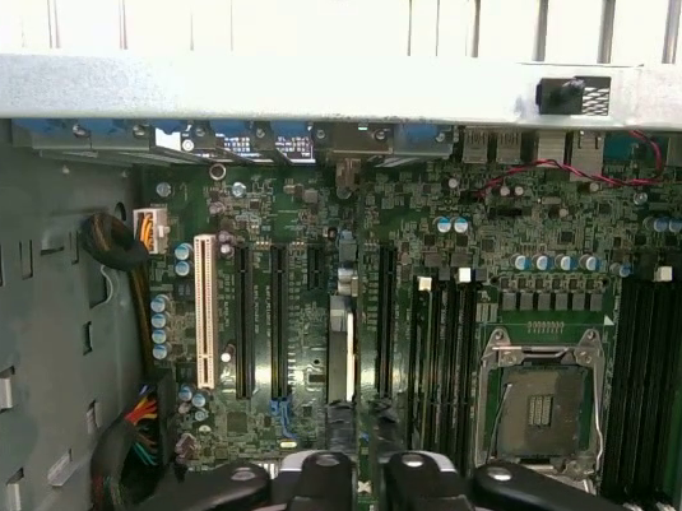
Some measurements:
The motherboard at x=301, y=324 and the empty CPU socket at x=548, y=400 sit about 15.7 cm from each other.
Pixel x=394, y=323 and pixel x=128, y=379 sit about 15.2 cm from each other.
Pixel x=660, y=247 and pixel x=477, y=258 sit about 10.9 cm from each other.
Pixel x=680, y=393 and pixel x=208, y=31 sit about 35.4 cm from each other.
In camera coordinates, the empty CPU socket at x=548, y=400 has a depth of 30.1 cm.
